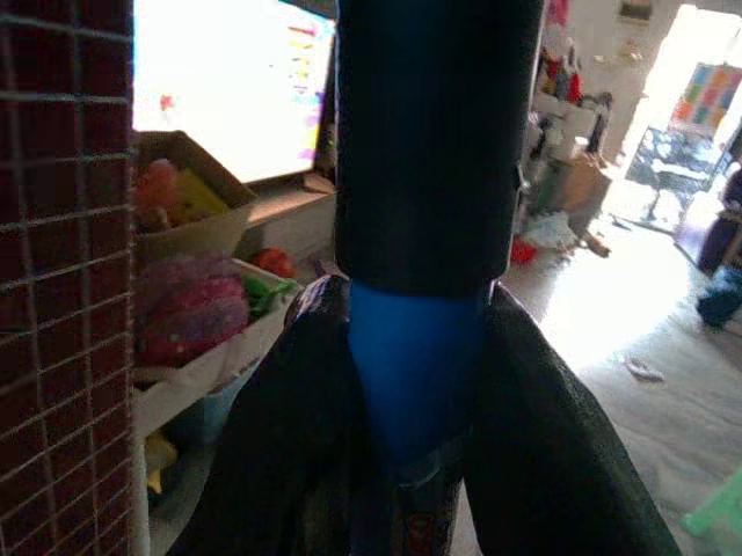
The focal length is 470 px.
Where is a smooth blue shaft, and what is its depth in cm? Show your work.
Location: (415, 346)
Opposite edges: (359, 373), (475, 385)
Size in the image = √((475 - 359)² + (385 - 373)²) = 117 px
Real size ≈ 1.7 cm
Distance from the camera = focal length · real size / size in the image = 470 · 1.7 / 117 = 6.8 cm
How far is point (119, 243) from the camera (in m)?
0.473
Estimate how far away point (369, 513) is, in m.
0.079
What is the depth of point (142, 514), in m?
0.733
